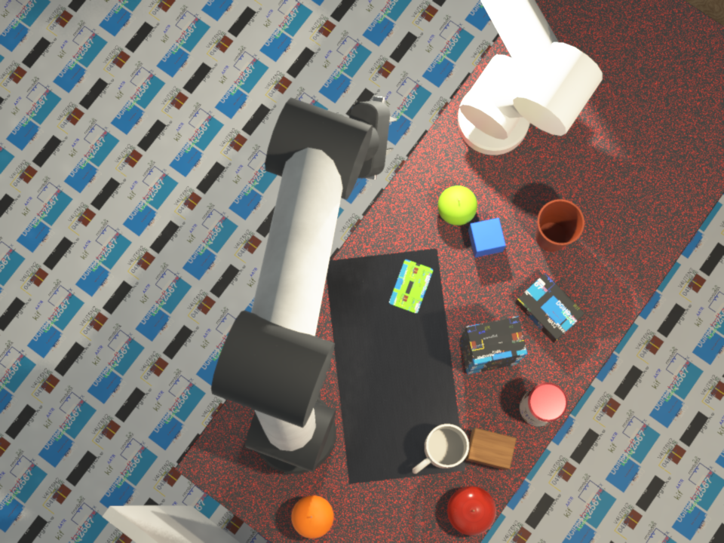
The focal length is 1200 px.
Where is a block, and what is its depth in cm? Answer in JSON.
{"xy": [491, 449], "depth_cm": 202.7}
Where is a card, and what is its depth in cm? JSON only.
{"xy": [411, 286], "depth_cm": 215.1}
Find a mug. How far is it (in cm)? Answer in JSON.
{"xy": [444, 447], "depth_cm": 209.2}
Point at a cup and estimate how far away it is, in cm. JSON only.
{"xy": [559, 225], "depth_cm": 216.7}
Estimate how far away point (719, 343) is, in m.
2.74
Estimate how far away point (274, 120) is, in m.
2.85
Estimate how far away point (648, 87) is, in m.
2.22
